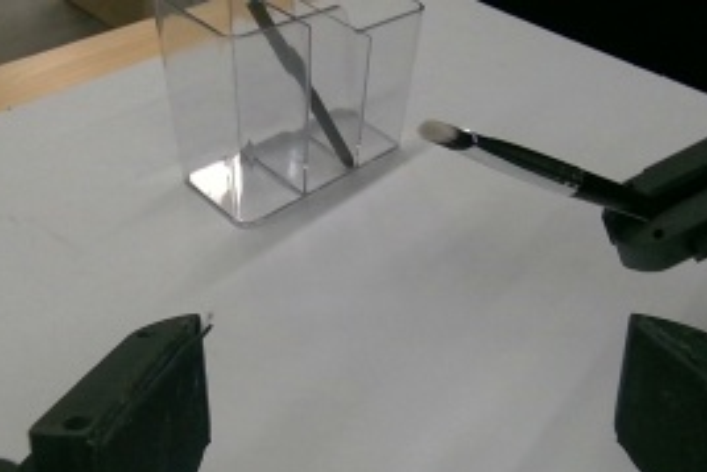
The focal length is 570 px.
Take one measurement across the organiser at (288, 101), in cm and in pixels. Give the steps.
True span ~ 13.1 cm
Edges: (172, 112), (402, 112)
Span in the image = 402 - 172 = 230 px
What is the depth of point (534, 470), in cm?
22.4
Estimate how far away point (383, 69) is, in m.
0.30
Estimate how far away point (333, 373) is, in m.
0.25
